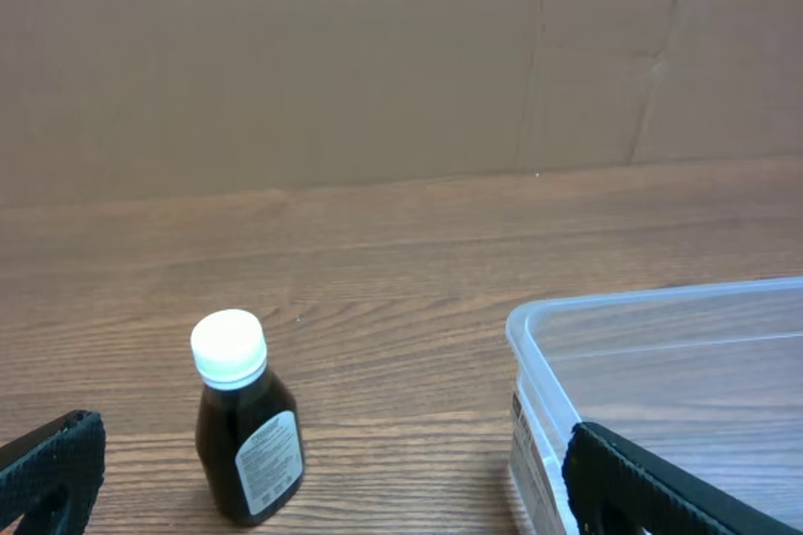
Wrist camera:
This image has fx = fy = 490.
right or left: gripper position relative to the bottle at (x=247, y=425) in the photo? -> right
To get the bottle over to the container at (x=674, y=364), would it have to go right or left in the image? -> right
